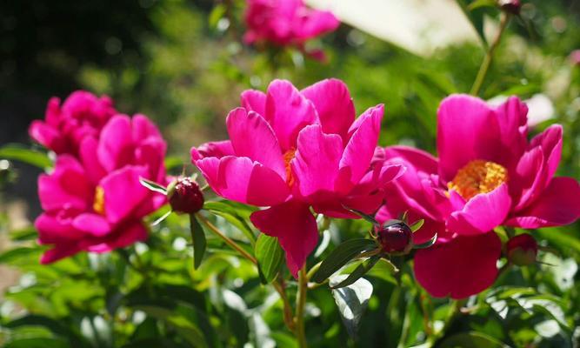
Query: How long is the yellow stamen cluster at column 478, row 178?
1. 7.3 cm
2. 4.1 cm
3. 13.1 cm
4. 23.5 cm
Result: 2
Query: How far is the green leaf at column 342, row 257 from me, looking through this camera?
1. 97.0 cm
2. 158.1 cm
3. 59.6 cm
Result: 3
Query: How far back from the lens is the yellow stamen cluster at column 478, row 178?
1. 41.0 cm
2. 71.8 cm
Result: 2
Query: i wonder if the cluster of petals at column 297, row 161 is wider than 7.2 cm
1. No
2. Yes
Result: 2
